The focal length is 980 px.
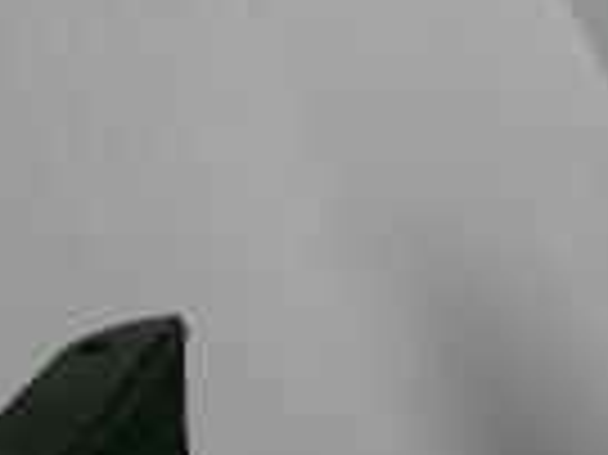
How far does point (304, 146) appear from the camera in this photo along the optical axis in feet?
0.57

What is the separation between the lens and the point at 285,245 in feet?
0.55

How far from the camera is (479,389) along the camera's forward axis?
0.15 m

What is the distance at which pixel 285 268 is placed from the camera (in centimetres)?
16.7

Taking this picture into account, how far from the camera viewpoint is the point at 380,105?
17.1 cm

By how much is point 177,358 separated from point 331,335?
0.229ft

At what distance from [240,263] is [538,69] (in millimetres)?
60

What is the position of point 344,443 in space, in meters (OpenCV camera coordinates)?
(0.007, 0.035, 0.156)

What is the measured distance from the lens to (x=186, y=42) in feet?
0.61

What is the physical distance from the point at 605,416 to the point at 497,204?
0.127 ft

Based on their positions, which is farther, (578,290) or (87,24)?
(87,24)

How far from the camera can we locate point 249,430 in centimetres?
16.1

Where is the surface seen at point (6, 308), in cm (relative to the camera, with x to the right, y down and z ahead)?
(-5.2, 1.5, 18.0)

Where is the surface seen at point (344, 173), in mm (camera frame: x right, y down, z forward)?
(7, -9, 169)

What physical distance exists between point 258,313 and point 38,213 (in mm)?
47

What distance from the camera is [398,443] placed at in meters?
0.15

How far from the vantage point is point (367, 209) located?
16.6 cm
